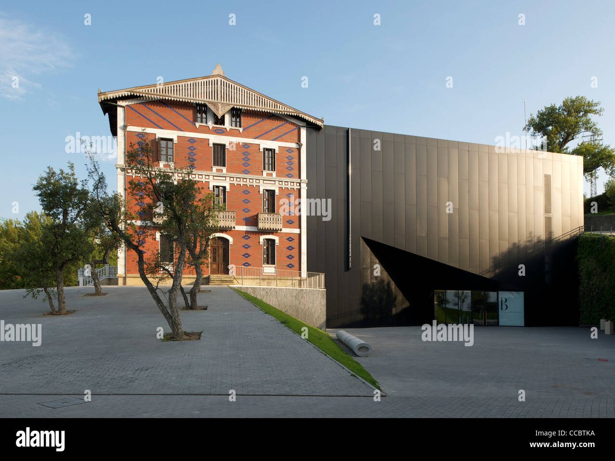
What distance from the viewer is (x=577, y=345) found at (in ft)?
75.4

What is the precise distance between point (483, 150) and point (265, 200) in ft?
56.1

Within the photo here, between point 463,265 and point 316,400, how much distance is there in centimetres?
2624

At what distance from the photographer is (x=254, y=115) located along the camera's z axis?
31106 millimetres

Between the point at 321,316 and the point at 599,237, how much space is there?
71.2ft

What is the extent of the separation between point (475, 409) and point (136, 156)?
1159 centimetres

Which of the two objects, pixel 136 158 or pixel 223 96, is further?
pixel 223 96

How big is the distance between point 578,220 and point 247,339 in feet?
107

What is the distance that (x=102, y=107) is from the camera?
2888cm

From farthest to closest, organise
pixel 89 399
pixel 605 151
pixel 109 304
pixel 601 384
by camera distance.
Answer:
pixel 605 151
pixel 109 304
pixel 601 384
pixel 89 399

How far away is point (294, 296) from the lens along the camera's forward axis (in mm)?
26824

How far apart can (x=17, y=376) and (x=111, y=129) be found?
27174 mm

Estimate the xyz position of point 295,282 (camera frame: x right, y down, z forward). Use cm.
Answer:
(-82, 372, 3037)

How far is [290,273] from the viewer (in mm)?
30401

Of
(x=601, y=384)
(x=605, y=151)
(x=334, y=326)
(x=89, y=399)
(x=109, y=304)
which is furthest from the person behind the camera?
(x=605, y=151)

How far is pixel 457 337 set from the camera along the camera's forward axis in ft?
83.8

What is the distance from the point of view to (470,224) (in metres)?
32.4

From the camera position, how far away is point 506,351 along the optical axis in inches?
776

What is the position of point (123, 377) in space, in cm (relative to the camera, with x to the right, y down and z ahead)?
(-409, 326, 947)

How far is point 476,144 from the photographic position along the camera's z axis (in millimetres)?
32785

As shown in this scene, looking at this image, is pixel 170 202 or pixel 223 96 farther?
pixel 223 96

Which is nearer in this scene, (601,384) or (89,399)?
(89,399)
